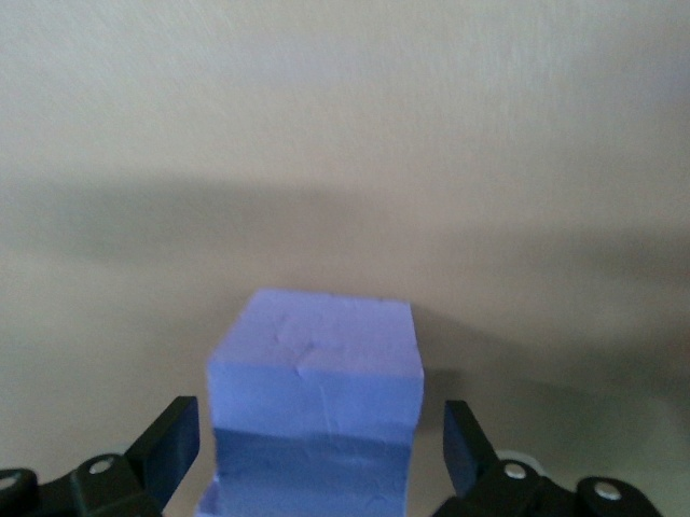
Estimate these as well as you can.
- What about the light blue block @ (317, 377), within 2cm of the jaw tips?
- no
